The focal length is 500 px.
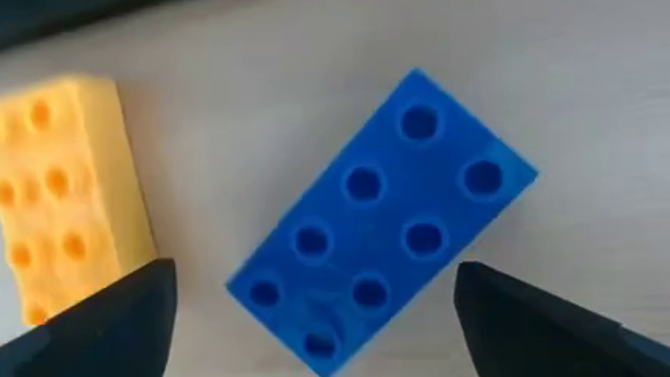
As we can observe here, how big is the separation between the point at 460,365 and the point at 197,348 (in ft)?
0.239

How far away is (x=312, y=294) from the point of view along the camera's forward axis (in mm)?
108

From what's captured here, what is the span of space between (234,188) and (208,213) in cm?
1.1

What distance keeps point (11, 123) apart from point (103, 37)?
1.34 inches

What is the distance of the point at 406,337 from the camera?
0.436ft

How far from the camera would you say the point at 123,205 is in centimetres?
12.4

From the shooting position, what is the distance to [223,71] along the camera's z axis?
0.423 feet

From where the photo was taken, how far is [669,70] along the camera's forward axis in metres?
0.115

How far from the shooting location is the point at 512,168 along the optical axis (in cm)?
10.0

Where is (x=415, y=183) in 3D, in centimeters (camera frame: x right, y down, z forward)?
(1.6, -0.1, 10.2)

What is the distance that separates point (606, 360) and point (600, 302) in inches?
2.40

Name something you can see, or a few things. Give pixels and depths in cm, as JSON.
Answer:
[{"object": "blue block", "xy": [383, 220], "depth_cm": 10.4}, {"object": "yellow block", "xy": [62, 196], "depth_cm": 11.9}]

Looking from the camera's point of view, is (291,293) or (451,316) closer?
(291,293)

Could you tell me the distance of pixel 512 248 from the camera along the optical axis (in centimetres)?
12.5

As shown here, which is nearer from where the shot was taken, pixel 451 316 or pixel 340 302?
pixel 340 302

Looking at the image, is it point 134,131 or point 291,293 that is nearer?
point 291,293

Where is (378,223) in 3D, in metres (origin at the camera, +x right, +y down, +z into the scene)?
(0.009, 0.007, 0.104)

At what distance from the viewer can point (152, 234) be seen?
0.451 ft
